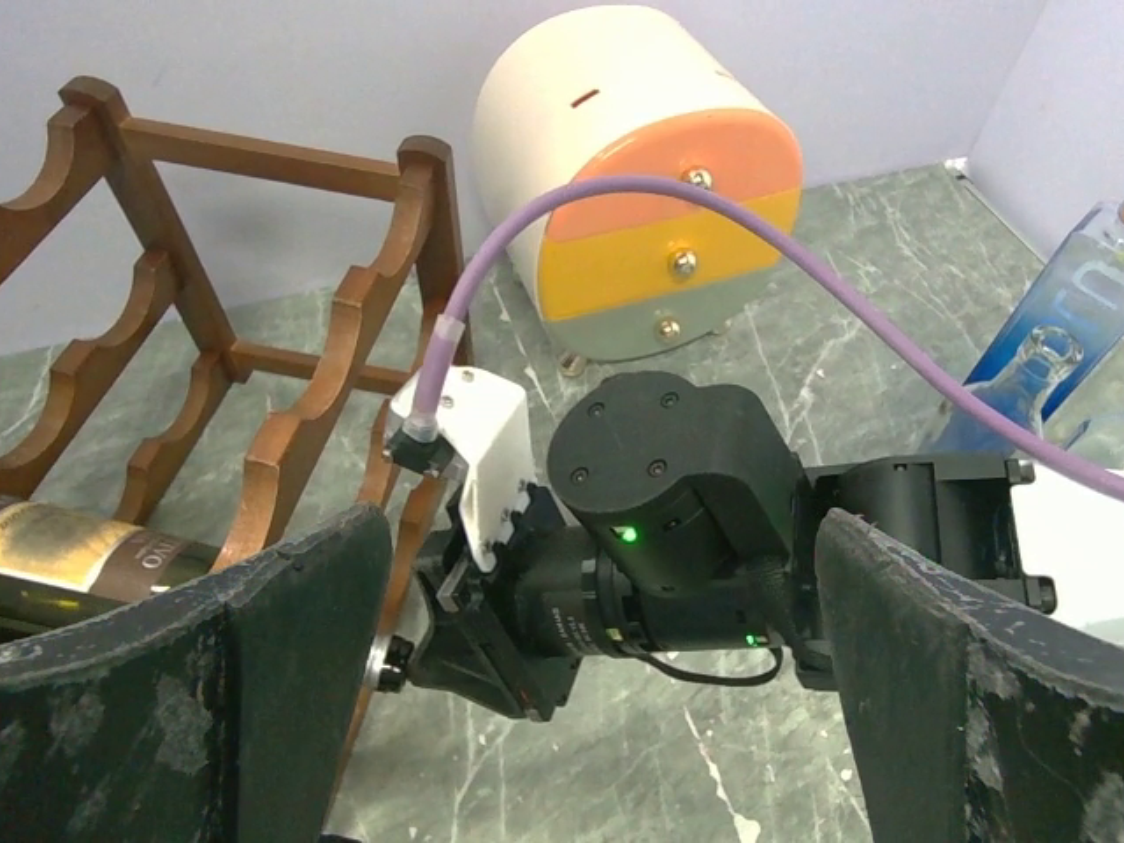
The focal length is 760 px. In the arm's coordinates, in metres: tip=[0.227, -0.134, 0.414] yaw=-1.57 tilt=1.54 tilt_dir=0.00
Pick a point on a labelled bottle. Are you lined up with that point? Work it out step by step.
Labelled bottle: at (48, 554)
Spot straight below the gripper: below the picture
Error right in the picture ≈ -0.244 m
Error up in the picture ≈ 0.085 m
Picture right, in the arm's axes = (cos(yaw), sin(yaw)) = (cos(-1.57), sin(-1.57)) = (0.001, -1.000)
Picture up, in the arm's axes = (-sin(yaw), cos(yaw)) = (1.000, 0.001)
Move = error right × picture right + error up × picture up = -0.244 × (0.001, -1.000) + 0.085 × (1.000, 0.001) = (0.085, 0.244) m
Goal = tip + move = (0.227, -0.134) + (0.085, 0.244) = (0.312, 0.110) m
Length of the move = √(0.085² + 0.244²) = 0.258 m
Lined up (within 0.02 m)? 0.258 ≥ 0.02, so no
